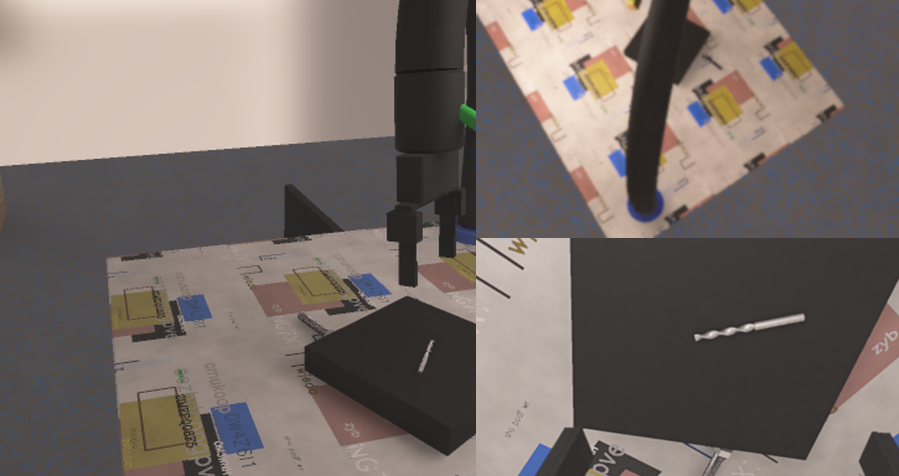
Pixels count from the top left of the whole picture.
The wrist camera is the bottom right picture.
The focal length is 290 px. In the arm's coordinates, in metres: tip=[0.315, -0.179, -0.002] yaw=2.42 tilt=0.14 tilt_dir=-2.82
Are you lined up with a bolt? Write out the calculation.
Bolt: pixel (711, 470)
Going straight down, the gripper lands at: (716, 346)
Offset right in the image ~ -0.004 m
Offset up in the image ~ -0.124 m
Image right, in the arm's axes = (cos(yaw), sin(yaw)) = (cos(2.42), sin(2.42)) = (-0.751, 0.661)
Image up, in the arm's axes = (-sin(yaw), cos(yaw)) = (-0.661, -0.751)
Move = offset right * image right + offset up * image up = -0.004 * (-0.751, 0.661) + (-0.124) * (-0.661, -0.751) = (0.085, 0.090) m
Goal = tip + move = (0.315, -0.179) + (0.085, 0.090) = (0.400, -0.089) m
Distance to move = sqrt(0.085**2 + 0.090**2) = 0.124 m
Lined up (within 0.02 m)? 0.124 >= 0.02, so no
